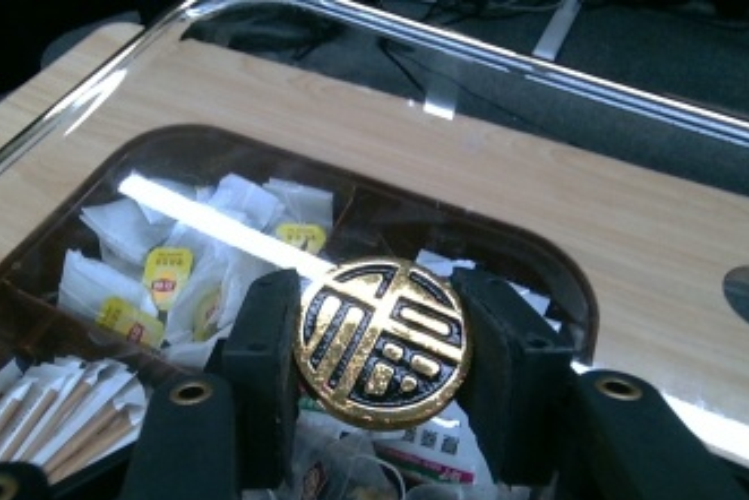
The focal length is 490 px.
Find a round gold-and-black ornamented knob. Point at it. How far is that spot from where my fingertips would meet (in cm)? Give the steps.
Where the fingertips would meet: pixel (373, 300), depth ≈ 11.2 cm
Round gold-and-black ornamented knob: pixel (383, 349), depth ≈ 8.9 cm
Forward = object depth − fingertip depth = 8.9 − 11.2 = -2.3 cm
Right of the fingertips ≈ 0.0 cm
Down from the fingertips ≈ 0.8 cm
Total distance = √(forward² + right² + down²) = √((-2.3)² + 0.0² + 0.8²) = 2.4 cm
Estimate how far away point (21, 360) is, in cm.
23.6
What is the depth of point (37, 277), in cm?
23.5
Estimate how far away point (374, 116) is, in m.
0.379
